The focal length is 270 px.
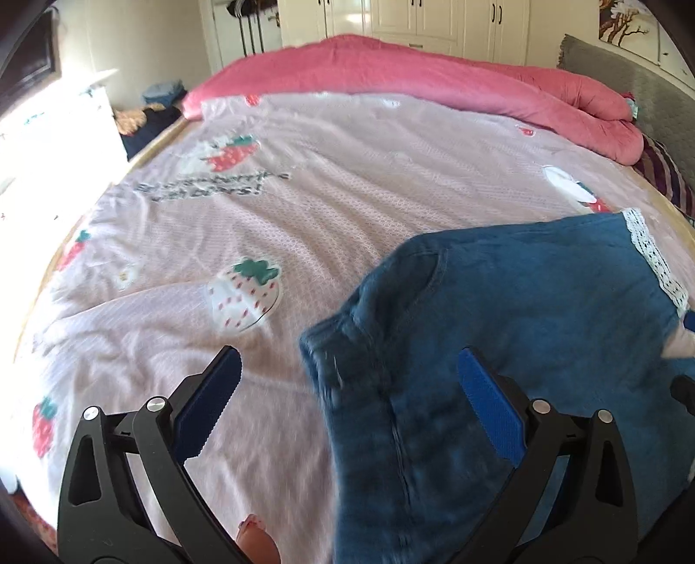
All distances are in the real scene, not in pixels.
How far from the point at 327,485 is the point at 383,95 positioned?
2.011 feet

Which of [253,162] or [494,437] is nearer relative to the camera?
[494,437]

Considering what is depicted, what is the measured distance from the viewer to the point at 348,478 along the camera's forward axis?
10.1 cm

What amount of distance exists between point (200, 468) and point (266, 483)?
0.145 ft

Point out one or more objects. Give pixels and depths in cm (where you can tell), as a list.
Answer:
- pants [521,347]: 15.2 cm
- pink strawberry-print bedsheet [303,208]: 25.8 cm
- rolled pink duvet [434,82]: 44.8 cm
- striped pillow [664,169]
- grey headboard [642,87]

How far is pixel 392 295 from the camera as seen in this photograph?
0.174 metres

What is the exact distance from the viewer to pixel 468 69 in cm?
44.0

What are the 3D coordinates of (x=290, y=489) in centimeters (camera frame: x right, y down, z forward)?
(-3.1, 11.8, 11.2)

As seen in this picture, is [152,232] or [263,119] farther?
[263,119]

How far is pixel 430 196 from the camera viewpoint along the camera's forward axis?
10.52 inches

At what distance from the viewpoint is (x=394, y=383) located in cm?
14.0

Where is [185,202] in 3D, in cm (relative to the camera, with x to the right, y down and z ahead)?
(-20.0, -9.2, 27.9)

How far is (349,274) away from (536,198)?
0.886 feet

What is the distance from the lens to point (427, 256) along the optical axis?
0.197 metres

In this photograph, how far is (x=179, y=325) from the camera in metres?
0.176

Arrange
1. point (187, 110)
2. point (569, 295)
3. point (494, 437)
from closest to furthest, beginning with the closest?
point (494, 437) → point (569, 295) → point (187, 110)

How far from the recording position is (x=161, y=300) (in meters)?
0.189

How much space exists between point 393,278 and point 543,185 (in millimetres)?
305
